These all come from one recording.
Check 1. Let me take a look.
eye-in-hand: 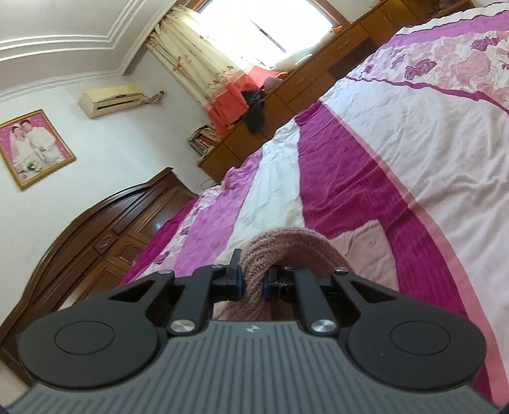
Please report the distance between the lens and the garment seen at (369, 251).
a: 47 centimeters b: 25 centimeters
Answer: b
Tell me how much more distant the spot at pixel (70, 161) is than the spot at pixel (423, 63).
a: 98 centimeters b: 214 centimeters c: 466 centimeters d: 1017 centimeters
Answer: a
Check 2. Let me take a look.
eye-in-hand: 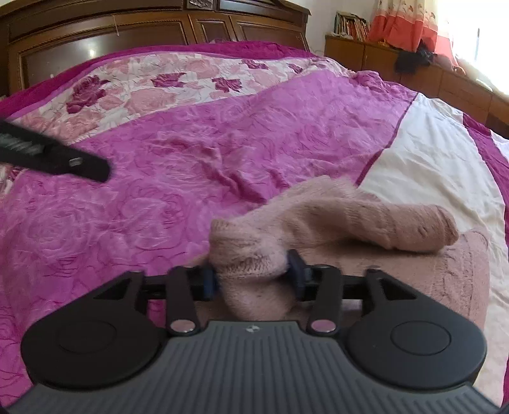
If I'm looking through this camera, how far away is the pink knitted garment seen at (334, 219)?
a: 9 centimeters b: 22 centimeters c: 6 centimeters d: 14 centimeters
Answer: d
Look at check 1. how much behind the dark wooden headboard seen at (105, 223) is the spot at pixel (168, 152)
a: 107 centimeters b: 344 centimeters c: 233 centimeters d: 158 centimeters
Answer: a
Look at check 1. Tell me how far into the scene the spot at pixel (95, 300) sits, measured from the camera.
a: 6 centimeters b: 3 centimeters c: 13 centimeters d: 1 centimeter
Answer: a
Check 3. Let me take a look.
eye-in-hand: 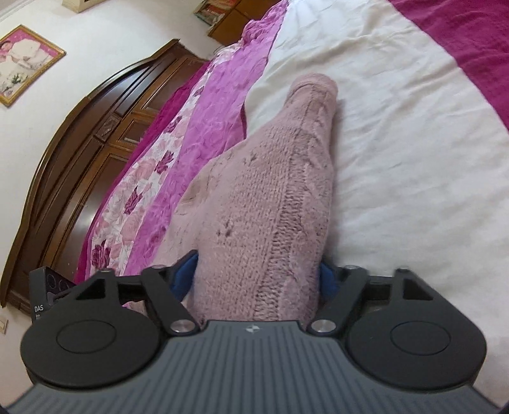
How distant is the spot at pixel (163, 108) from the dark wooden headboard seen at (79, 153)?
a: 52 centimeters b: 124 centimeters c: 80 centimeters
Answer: a
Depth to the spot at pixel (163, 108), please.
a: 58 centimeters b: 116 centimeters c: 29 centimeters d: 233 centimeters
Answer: b
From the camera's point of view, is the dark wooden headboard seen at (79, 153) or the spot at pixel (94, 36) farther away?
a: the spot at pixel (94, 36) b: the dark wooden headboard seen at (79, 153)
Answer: a
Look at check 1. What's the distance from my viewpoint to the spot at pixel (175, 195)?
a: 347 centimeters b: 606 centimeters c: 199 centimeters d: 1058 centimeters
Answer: c
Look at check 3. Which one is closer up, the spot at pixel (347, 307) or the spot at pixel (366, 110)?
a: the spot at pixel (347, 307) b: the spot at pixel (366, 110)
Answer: a
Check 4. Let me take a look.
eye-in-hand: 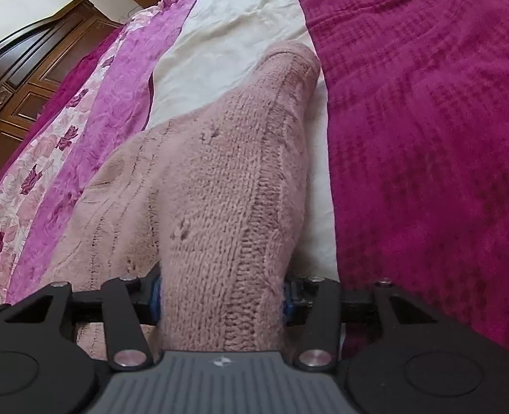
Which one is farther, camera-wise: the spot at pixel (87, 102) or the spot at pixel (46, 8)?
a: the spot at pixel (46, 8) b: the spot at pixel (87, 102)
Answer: a
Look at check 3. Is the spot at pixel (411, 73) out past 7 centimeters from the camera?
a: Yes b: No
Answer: a
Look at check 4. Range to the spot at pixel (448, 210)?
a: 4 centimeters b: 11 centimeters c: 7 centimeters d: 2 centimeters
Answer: b
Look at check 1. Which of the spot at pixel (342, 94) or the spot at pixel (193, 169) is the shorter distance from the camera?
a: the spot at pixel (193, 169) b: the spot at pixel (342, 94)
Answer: b
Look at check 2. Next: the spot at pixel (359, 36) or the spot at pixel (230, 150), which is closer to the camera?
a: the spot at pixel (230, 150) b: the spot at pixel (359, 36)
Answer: a
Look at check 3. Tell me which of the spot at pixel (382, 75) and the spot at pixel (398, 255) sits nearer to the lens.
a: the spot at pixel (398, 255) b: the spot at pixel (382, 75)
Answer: a
